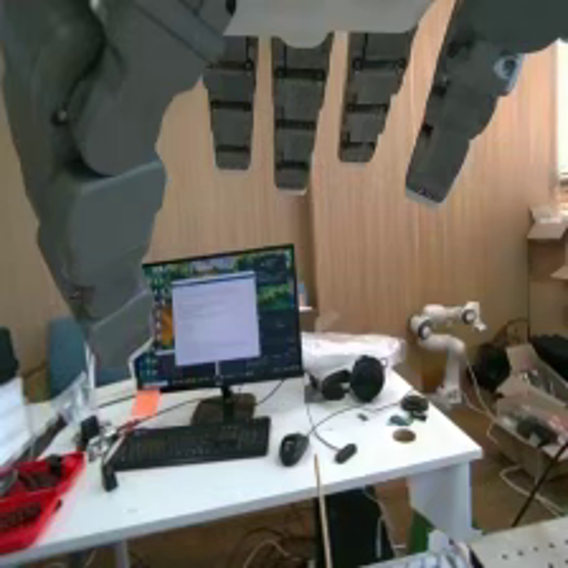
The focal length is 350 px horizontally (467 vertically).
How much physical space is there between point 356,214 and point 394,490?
1.48m

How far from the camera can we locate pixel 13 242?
2535 millimetres

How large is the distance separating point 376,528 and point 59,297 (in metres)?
2.53

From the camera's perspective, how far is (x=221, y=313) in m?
1.12

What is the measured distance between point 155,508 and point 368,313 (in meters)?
2.17

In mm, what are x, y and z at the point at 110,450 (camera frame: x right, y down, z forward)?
(-520, 370, 1011)

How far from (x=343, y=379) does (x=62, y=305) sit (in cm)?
234.4

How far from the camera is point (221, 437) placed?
980 mm

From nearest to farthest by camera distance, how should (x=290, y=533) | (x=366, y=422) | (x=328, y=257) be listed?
(x=366, y=422)
(x=290, y=533)
(x=328, y=257)

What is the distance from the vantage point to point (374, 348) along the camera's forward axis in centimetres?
124.0

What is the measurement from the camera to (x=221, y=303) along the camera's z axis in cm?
112.4

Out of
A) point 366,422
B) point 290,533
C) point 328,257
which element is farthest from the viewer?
point 328,257

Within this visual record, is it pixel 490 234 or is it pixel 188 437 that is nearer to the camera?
pixel 188 437

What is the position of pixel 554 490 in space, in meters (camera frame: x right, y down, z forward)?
(1.387, 0.816, 1.797)

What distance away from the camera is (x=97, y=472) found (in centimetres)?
91.8

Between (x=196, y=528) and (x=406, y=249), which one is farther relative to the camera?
(x=406, y=249)

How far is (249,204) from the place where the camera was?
108.60 inches

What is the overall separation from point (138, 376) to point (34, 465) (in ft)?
1.02

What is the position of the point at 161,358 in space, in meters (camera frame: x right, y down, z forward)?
(-0.410, 0.185, 1.123)

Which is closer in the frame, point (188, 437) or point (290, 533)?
point (188, 437)

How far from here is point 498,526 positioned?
5.396ft

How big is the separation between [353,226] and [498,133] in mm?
1402

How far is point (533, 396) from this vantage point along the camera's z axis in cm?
203.0
